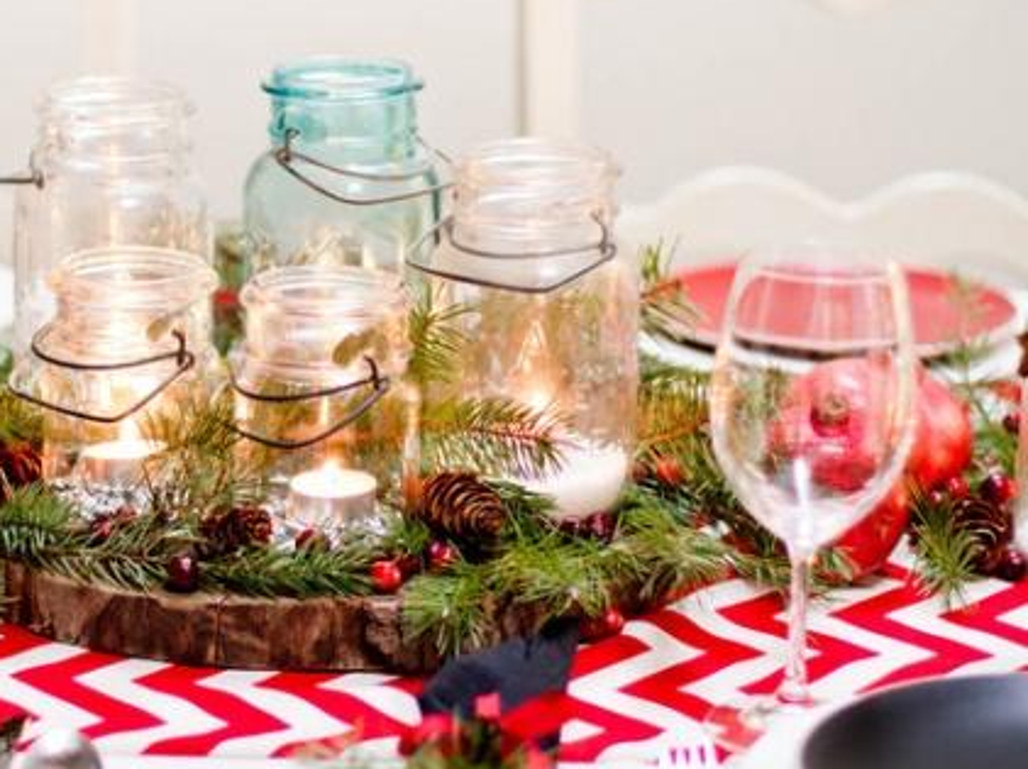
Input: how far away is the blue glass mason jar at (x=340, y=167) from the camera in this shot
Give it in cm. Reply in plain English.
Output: The blue glass mason jar at (x=340, y=167) is at a depth of 197.9 cm.
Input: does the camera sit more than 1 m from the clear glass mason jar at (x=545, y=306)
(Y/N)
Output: Y
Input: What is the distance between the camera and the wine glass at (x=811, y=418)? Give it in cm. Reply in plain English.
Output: The wine glass at (x=811, y=418) has a depth from the camera of 164.7 cm.
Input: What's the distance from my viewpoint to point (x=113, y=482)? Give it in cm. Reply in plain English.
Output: Seen from the camera, point (x=113, y=482) lies at a depth of 185.5 cm.
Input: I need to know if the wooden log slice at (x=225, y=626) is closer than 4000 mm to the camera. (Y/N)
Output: Y
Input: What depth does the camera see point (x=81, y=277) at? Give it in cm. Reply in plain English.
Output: In this image, the depth of point (x=81, y=277) is roughly 184.2 cm.
